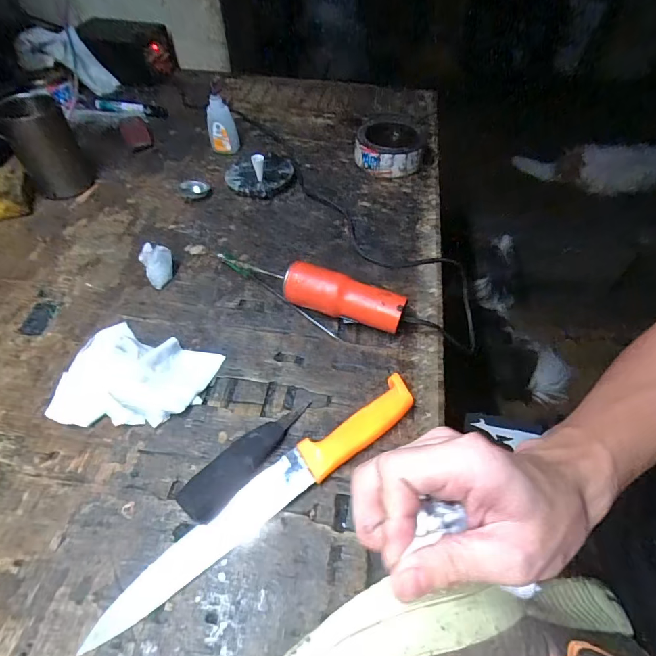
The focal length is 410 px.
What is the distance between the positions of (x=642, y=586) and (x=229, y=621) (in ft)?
0.948

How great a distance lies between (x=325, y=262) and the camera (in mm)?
492

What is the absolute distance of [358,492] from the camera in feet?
0.669

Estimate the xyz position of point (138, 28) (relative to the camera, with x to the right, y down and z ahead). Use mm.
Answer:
(-376, -597, 810)

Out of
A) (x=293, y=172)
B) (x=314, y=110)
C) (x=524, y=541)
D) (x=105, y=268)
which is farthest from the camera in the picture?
(x=314, y=110)

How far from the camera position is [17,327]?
43.0 cm

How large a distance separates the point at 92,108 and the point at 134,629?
0.826m

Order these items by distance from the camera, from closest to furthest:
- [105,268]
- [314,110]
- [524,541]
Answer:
1. [524,541]
2. [105,268]
3. [314,110]

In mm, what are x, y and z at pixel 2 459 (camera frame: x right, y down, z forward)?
(-274, 111, 342)

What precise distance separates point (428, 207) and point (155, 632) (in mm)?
541

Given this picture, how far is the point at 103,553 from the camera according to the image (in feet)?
0.982

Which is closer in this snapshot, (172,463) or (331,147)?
(172,463)

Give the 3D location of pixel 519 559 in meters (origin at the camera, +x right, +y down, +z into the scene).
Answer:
(0.083, 0.101, 0.177)

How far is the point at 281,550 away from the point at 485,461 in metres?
0.189

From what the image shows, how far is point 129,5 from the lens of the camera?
803mm

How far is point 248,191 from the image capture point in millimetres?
567

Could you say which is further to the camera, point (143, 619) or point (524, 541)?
point (143, 619)

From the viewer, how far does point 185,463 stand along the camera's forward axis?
1.124 feet

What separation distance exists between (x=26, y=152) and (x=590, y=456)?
2.360 ft

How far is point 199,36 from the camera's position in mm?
831

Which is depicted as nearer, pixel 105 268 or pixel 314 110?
pixel 105 268

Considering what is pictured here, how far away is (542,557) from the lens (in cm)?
17.9

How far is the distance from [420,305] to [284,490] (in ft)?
0.805
